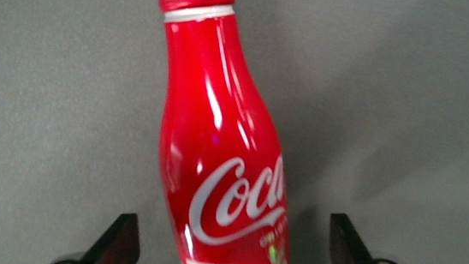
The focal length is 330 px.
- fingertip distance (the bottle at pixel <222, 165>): 5.0 cm.
